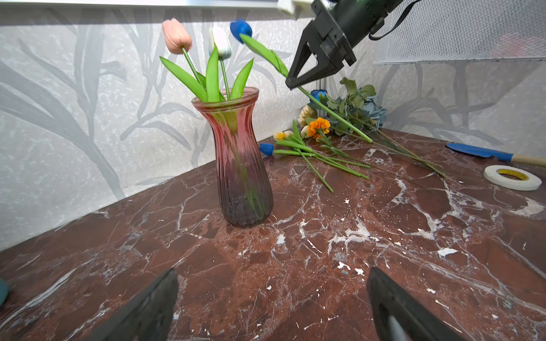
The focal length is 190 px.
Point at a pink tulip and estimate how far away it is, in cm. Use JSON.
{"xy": [177, 37], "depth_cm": 26.0}
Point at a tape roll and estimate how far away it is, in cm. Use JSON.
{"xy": [499, 169], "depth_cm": 40.0}
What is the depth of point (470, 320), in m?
0.211
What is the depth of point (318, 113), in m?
0.727
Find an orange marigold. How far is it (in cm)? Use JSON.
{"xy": [321, 123], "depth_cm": 62.2}
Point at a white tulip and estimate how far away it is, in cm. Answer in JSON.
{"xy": [217, 34], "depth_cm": 28.8}
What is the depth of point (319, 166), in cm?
51.2
